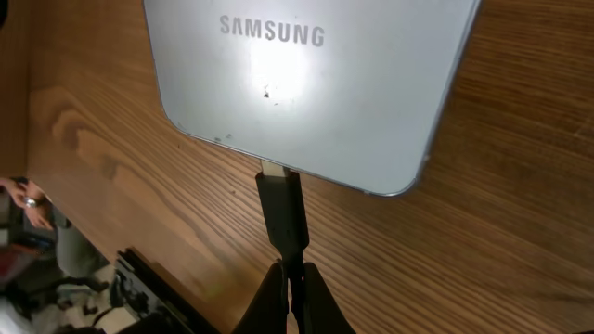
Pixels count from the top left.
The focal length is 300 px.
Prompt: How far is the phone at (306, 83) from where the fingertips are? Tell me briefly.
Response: The straight-line distance between the gripper tips and the phone at (306, 83) is 6 centimeters.

